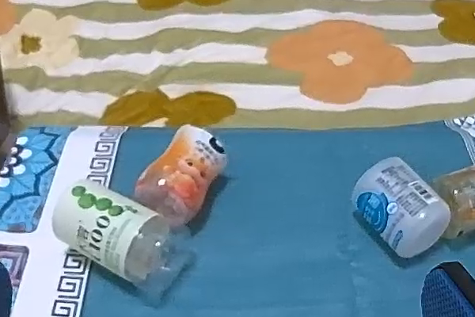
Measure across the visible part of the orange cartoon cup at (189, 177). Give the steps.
Real span ≈ 5.4 cm
Opposite edges: (159, 156), (208, 191)
Apparent span = √((208 - 159)² + (191 - 156)²) = 60 px
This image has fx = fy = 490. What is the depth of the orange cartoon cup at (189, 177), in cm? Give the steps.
Depth = focal length · real span / apparent span = 490 · 5.4 / 60 = 44.1 cm
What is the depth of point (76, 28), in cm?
109.6
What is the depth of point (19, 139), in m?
0.541
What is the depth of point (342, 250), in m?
0.416
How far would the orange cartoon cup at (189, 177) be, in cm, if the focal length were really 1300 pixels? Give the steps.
Depth = focal length · real span / apparent span = 1300 · 5.4 / 60 = 117.0 cm
